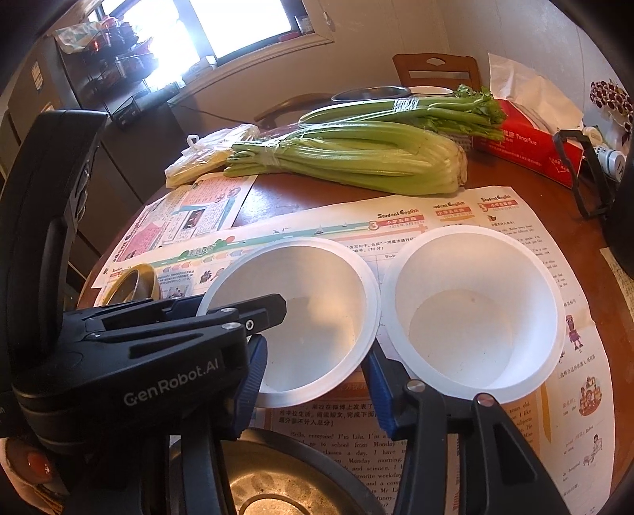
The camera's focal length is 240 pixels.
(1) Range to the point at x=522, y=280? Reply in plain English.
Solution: About 4.3 in.
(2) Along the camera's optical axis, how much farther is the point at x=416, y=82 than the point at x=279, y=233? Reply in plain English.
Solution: 18.0 in, approximately.
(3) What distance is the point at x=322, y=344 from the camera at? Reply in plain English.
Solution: About 6.1 in.
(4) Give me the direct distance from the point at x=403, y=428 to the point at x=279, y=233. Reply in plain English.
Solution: It comes to 8.8 in.
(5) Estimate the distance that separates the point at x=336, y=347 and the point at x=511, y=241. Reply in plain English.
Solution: It's about 5.3 in.
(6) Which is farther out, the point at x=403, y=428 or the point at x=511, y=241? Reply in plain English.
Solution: It's the point at x=511, y=241.
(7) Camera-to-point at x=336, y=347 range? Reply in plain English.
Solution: The depth is 6.0 in.
